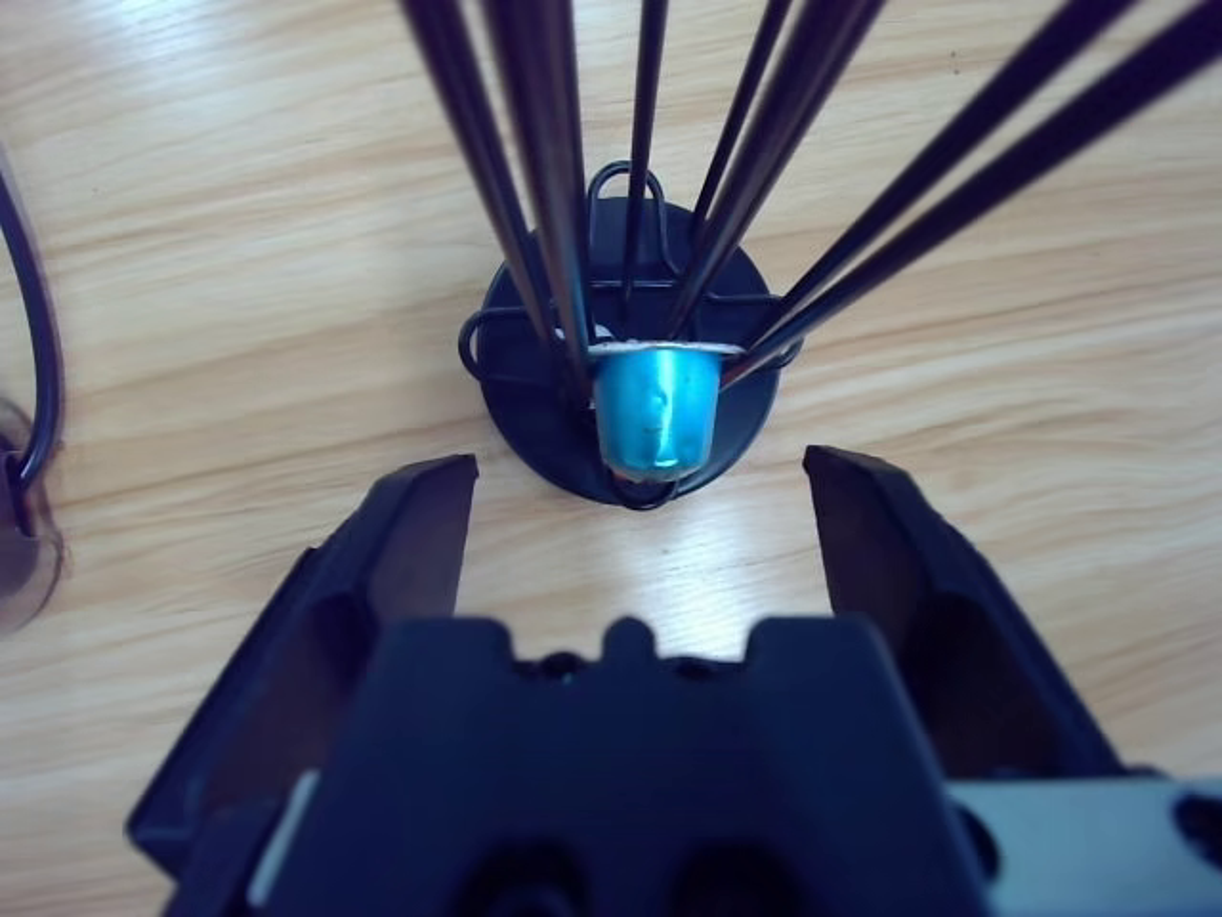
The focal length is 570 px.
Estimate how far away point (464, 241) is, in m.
0.206
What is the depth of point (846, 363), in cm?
21.5
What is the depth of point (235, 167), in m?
0.201
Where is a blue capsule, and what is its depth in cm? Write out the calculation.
Location: (661, 405)
Edge pixels: (658, 481), (664, 340)
Size in the image = √((664 - 658)² + (481 - 340)²) = 141 px
Actual size ≈ 2.8 cm
Depth = focal length · actual size / size in the image = 570 · 2.8 / 141 = 11.3 cm
